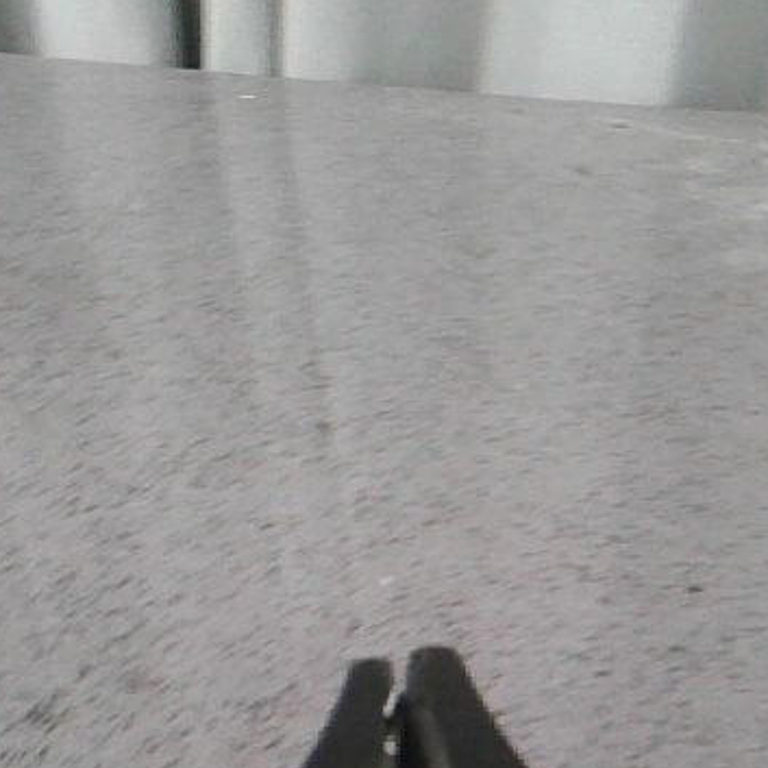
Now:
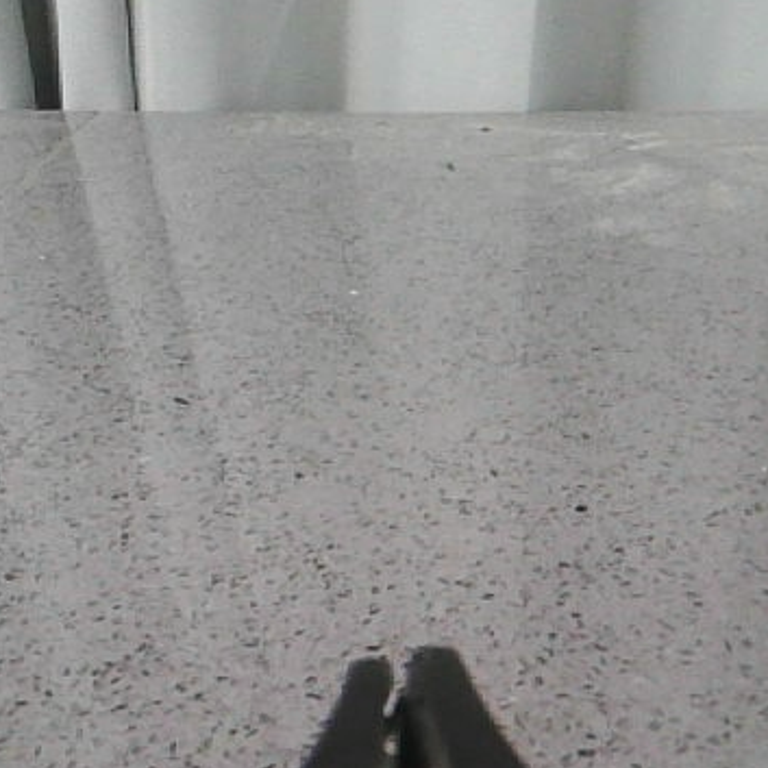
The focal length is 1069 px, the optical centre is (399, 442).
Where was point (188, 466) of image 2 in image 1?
[329, 501]
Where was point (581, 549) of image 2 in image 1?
[691, 633]
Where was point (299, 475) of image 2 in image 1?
[427, 522]
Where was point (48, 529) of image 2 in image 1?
[206, 554]
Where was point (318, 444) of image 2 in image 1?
[448, 490]
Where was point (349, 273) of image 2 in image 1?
[481, 293]
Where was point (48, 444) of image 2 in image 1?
[206, 463]
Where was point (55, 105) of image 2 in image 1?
[198, 64]
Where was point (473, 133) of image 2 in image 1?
[609, 132]
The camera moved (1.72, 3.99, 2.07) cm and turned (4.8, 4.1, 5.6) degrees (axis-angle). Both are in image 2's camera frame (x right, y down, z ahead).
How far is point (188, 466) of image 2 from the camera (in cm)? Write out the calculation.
Match in image 1: (329, 501)
Lens distortion: small
With the camera's turn undone = (329, 501) rotated by (-4.8, -4.1, -5.6) degrees = (261, 603)
Disparity in y = 603 - 466 = 137 px
Pixels from centre = 603 - 442 = 161 px
Depth = (focal length * move down - pixels from centre * move ahead) / disparity = (1069 * 3.99 - 161 * 2.07) / 137 = (4265.31 - 333.27) / 137 = 3932.04 / 137 = 28.7 cm
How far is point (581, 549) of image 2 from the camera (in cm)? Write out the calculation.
Match in image 1: (691, 633)
Lens distortion: small
With the camera's turn undone = (691, 633) rotated by (-4.8, -4.1, -5.6) degrees = (636, 697)
Disparity in y = 697 - 549 = 148 px
Pixels from centre = 697 - 442 = 255 px
Depth = (focal length * move down - pixels from centre * move ahead) / disparity = (1069 * 3.99 - 255 * 2.07) / 148 = (4265.31 - 527.85) / 148 = 3737.46 / 148 = 25.3 cm
